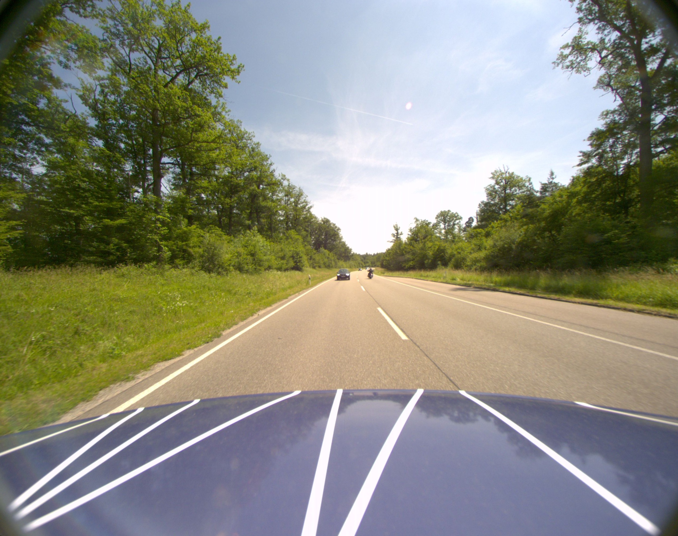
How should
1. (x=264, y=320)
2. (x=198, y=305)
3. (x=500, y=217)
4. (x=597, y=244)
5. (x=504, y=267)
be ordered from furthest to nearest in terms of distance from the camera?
(x=500, y=217) > (x=504, y=267) > (x=597, y=244) > (x=198, y=305) > (x=264, y=320)

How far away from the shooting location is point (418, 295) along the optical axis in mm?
13515

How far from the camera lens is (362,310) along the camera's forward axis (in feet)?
30.7

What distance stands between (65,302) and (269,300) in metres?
8.28

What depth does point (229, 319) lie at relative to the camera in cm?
869

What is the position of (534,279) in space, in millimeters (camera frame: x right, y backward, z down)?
(12358, -15149, 561)

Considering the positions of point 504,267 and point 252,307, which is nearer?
point 252,307

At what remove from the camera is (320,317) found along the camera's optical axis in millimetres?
8261

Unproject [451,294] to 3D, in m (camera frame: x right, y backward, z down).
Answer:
(6.25, -13.38, 1.34)

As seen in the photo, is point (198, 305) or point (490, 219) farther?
point (490, 219)

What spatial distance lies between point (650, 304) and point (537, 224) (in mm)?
14245

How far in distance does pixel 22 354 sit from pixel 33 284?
6.53 metres

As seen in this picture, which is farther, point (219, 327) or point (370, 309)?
point (370, 309)

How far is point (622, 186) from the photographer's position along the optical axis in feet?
77.9

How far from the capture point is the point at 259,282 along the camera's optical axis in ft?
70.3

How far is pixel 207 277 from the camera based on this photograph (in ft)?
54.9

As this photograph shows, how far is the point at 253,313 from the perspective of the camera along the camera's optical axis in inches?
373

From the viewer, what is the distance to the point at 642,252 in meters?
15.0

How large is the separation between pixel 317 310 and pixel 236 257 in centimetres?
1466

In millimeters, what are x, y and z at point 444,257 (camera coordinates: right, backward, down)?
(17529, -40215, -2185)

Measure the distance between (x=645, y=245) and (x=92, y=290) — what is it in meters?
29.2

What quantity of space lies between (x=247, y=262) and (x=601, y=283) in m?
25.6

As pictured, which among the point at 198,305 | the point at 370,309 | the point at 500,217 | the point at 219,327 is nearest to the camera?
the point at 219,327
